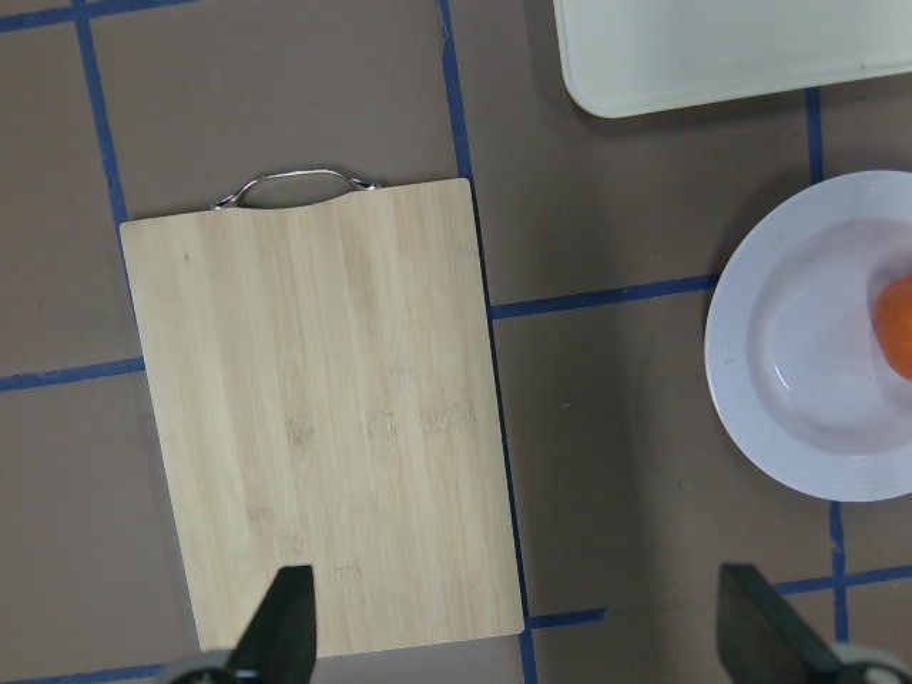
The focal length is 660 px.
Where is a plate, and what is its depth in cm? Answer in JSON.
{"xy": [808, 398], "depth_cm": 46.7}
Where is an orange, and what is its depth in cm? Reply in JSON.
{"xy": [888, 309], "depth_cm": 43.1}
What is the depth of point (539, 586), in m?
0.500
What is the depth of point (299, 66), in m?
0.448
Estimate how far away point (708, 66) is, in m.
0.444
